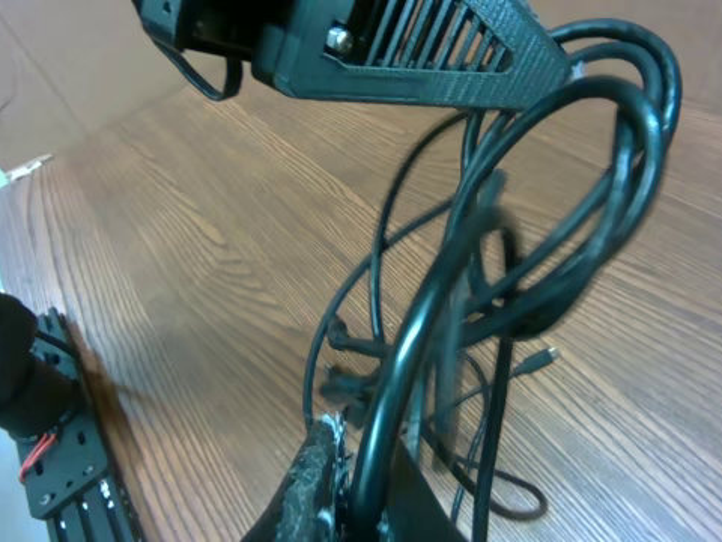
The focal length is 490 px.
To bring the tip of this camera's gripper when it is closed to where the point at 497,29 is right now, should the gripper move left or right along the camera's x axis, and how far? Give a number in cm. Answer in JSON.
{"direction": "right", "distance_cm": 3.5}

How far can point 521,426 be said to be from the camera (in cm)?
38.5

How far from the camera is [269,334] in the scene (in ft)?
1.636

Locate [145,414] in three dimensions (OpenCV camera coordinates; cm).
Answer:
(-20.8, 13.8, 47.1)

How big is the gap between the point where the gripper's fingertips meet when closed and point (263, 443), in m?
0.360

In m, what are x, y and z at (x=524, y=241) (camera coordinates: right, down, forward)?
(0.169, -0.030, 0.501)

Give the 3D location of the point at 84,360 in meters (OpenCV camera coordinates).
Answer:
(-0.300, 0.097, 0.532)

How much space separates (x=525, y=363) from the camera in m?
0.415

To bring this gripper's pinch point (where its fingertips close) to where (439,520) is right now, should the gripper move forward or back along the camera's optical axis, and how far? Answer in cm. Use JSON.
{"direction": "back", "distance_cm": 3.5}

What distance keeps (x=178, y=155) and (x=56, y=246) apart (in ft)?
0.713

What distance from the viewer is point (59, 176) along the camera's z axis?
0.804 metres

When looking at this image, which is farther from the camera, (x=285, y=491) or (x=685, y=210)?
(x=685, y=210)

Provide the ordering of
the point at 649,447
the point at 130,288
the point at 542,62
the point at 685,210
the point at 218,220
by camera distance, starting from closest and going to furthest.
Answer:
the point at 542,62, the point at 649,447, the point at 685,210, the point at 130,288, the point at 218,220

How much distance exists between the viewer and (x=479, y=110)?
0.140 meters

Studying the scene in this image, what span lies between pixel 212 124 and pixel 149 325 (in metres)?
0.398

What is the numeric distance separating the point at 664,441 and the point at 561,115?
1.381 ft

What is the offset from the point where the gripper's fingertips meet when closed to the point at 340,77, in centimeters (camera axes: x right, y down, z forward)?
(-0.7, -9.0, 4.5)

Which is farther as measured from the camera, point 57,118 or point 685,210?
point 57,118

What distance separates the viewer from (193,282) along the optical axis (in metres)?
0.573

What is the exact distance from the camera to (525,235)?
50.5cm

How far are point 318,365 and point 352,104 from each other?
1.465 ft

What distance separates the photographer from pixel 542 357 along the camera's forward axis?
1.366 feet

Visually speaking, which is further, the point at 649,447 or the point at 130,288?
the point at 130,288

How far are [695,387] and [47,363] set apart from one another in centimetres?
55.2

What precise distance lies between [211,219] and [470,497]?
462 millimetres

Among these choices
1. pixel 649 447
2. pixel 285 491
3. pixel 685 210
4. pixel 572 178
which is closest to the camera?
pixel 285 491

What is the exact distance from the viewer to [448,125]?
0.575 meters
